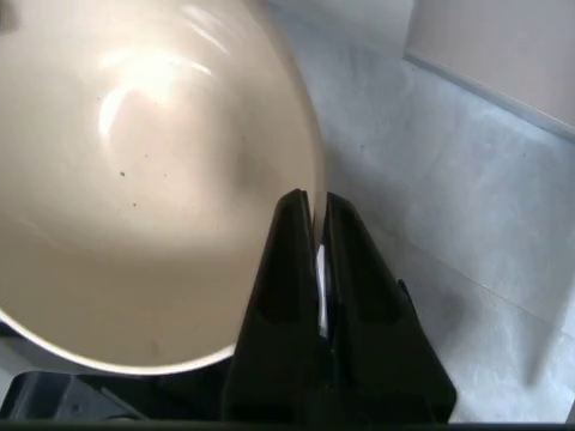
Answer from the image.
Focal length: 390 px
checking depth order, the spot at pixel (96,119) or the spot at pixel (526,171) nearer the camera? the spot at pixel (96,119)
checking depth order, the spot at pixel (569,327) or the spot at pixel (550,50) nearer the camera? the spot at pixel (550,50)
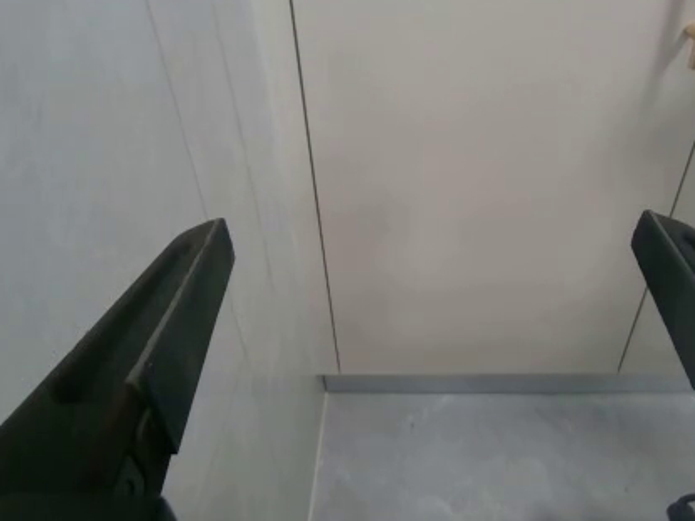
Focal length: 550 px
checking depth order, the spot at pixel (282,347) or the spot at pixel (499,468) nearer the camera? the spot at pixel (282,347)
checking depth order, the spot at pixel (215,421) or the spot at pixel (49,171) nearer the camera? the spot at pixel (49,171)
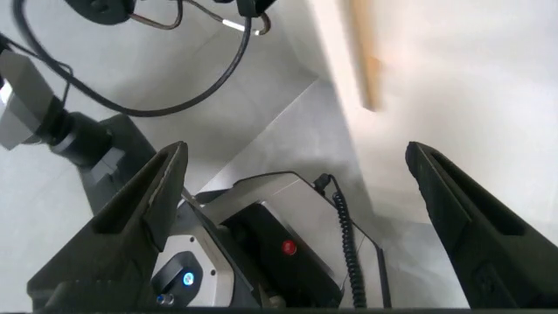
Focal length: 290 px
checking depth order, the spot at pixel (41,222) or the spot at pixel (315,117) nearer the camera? the spot at pixel (41,222)
